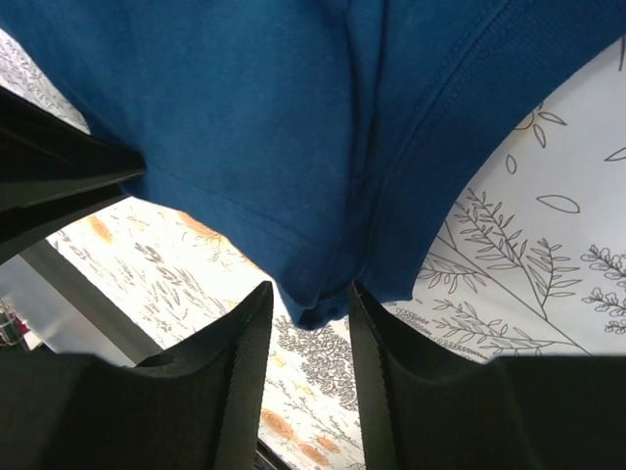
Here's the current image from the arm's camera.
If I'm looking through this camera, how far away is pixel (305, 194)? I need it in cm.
about 13.8 centimeters

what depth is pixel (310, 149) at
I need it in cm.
about 12.8 centimeters

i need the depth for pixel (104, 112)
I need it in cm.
about 19.1 centimeters

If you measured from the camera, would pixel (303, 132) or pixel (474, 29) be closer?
pixel (474, 29)

